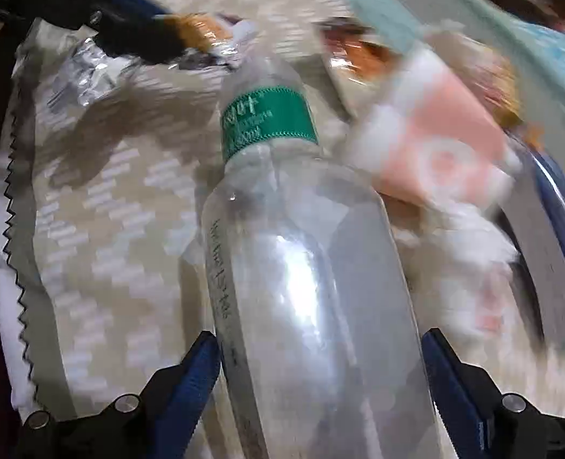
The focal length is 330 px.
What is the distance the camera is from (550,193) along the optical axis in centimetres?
15.9

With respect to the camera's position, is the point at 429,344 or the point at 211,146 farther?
the point at 211,146

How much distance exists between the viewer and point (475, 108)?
15.2 cm

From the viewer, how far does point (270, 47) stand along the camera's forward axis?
22.6 centimetres

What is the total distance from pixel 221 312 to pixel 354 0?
349mm

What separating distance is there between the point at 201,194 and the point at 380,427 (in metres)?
0.135

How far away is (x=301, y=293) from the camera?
0.298 feet

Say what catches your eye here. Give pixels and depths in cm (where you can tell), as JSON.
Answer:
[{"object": "clear plastic bottle", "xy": [309, 319]}, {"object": "pink paper cup", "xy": [438, 147], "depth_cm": 15.3}]

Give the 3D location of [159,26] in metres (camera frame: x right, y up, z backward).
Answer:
(-0.057, 0.091, -0.122)

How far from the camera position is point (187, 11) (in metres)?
0.232

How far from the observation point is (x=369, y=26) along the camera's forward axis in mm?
273

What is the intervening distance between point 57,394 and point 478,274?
0.216 meters

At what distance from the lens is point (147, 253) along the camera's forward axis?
15.2 centimetres

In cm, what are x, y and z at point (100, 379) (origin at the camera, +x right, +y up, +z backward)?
(-8.6, -6.6, -12.5)

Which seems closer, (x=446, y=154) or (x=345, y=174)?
(x=345, y=174)

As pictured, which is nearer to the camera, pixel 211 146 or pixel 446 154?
pixel 446 154

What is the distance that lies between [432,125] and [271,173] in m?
0.095

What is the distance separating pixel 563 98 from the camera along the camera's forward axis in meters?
0.341
